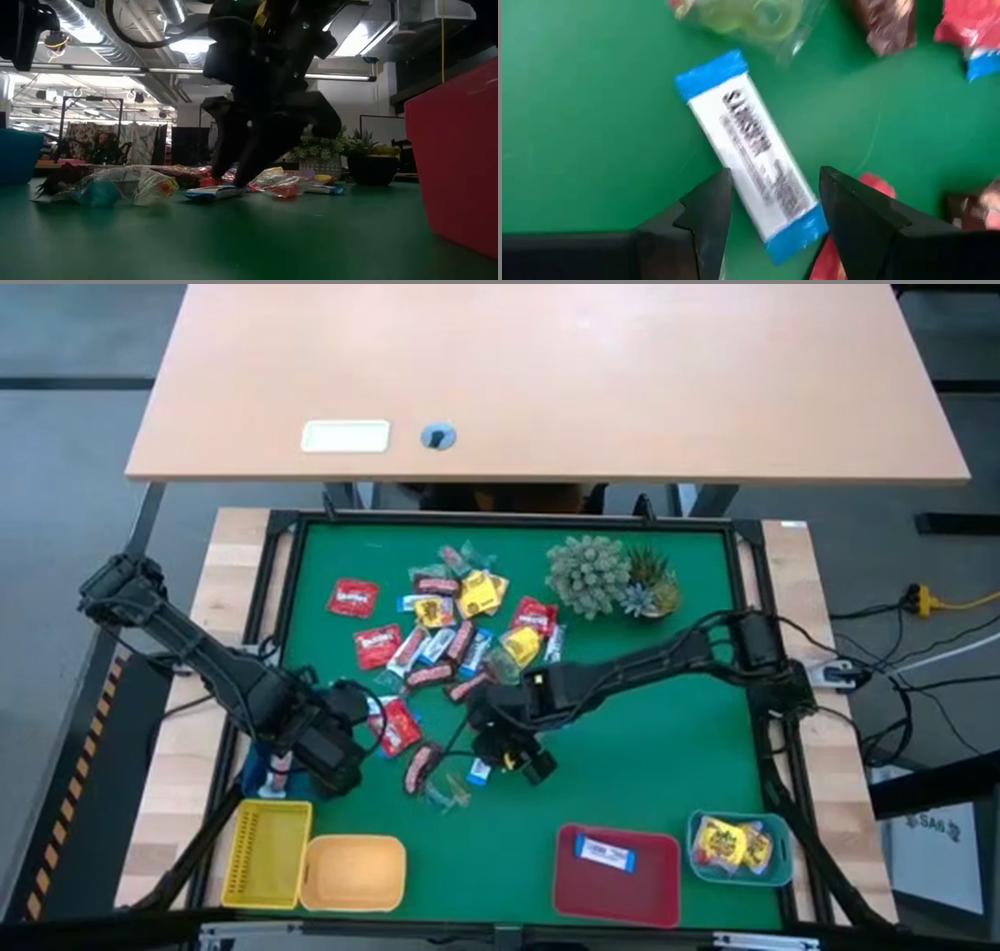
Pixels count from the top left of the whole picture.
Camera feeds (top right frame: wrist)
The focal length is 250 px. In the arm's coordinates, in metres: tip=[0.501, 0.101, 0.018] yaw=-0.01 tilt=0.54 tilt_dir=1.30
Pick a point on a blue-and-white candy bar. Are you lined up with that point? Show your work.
Blue-and-white candy bar: at (751, 152)
Going straight down, the gripper lands at: (771, 182)
Gap right in the picture ≈ -0.010 m
Gap up in the picture ≈ 0.014 m
Picture right, in the arm's axes = (cos(yaw), sin(yaw)) = (cos(-0.01), sin(-0.01)) = (1.000, -0.010)
Picture up, in the arm's axes = (-sin(yaw), cos(yaw)) = (0.010, 1.000)
Move = gap right · picture right + gap up · picture up = -0.010 · (1.000, -0.010) + 0.014 · (0.010, 1.000) = (-0.010, 0.014) m
Goal = tip + move = (0.501, 0.101) + (-0.010, 0.014) = (0.491, 0.115) m
Length of the move = √((-0.010)² + 0.014²) = 0.017 m
Lined up (within 0.02 m)? 0.017 < 0.02, so yes
